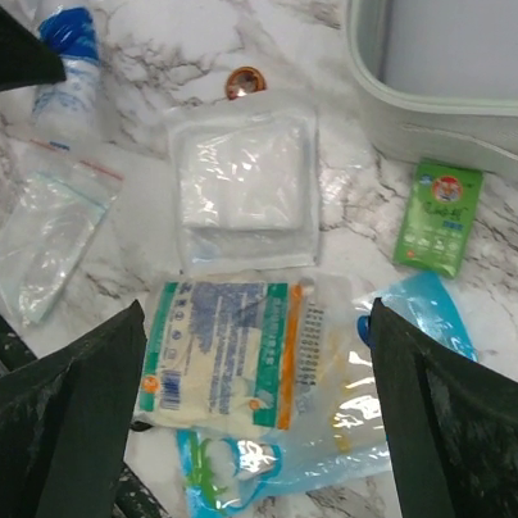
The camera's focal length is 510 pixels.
Operator: Is the gripper lined up with the green label seen at (442, 204) to within 50 millimetres? Reply YES or NO.
Robot: NO
Operator: Check: the white-capped plastic bottle lies to the left of the end effector? Reply YES or NO.
Robot: YES
Operator: Estimate the camera's range to the green label seen at (442, 204). A rough figure will do. Don't use digits.
Robot: two hundred sixty-eight millimetres
Operator: Tell me how much farther the gripper must advance to line up with the white-capped plastic bottle. A rough figure will do. Don't use digits.
Robot: one hundred sixty-two millimetres
